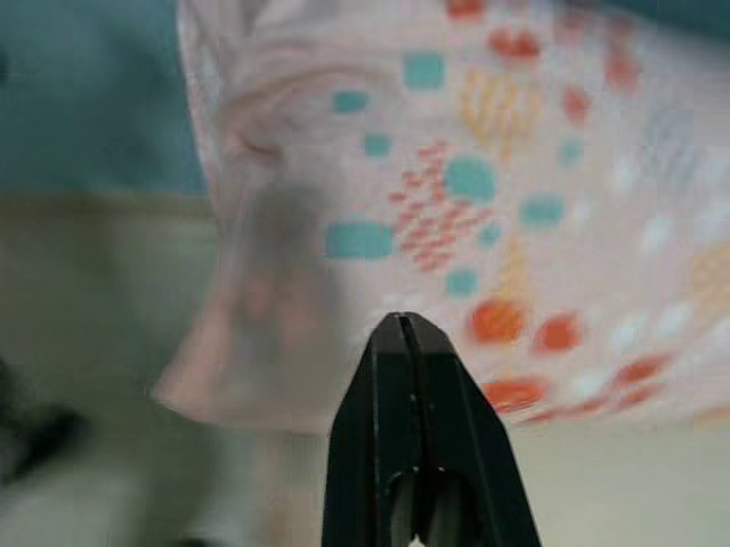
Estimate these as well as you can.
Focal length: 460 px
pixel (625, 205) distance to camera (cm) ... 30.2
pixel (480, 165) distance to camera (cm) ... 28.1
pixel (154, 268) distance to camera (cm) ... 84.9
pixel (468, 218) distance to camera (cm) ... 27.3
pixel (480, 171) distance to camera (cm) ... 28.0
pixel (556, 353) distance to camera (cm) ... 29.8
